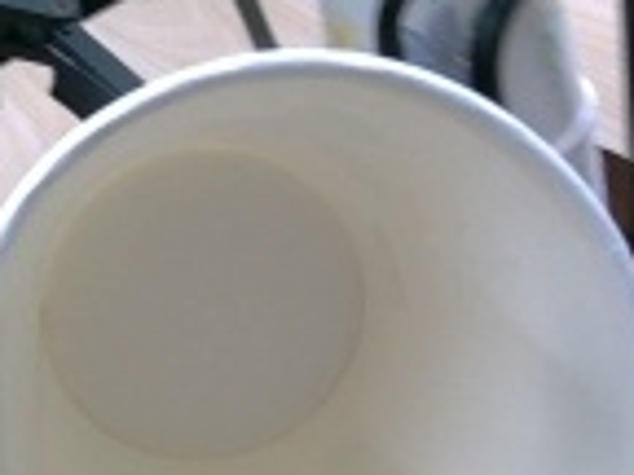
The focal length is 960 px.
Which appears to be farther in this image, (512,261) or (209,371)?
(209,371)

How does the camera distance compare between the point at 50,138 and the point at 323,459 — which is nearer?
the point at 323,459

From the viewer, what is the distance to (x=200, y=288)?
5.77 inches

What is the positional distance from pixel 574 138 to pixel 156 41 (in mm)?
312

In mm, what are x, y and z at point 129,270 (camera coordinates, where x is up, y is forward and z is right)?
(-5, 144, -29)

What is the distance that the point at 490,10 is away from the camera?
0.186 meters

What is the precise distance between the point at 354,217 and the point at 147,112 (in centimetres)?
6.4

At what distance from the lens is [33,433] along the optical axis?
4.55 inches

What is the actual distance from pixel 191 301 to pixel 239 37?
366mm

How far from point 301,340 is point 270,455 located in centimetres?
1.9

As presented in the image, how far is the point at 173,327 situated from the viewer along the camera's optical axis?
0.487 feet

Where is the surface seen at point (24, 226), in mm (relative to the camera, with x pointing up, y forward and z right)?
(1, 73, -23)

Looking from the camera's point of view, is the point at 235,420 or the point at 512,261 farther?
the point at 235,420

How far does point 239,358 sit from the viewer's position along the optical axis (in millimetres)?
151

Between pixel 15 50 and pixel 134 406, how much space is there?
14.4 centimetres

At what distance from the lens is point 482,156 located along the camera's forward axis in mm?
87

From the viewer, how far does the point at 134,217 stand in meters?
0.138

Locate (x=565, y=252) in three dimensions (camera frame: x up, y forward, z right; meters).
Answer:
(-0.002, 0.089, 0.022)

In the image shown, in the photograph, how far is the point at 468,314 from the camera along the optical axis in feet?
0.367

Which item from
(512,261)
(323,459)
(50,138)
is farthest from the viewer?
(50,138)

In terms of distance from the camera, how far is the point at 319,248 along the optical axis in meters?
0.145

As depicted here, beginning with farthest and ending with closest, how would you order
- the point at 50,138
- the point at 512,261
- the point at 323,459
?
1. the point at 50,138
2. the point at 323,459
3. the point at 512,261

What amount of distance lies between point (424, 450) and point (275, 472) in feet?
0.096
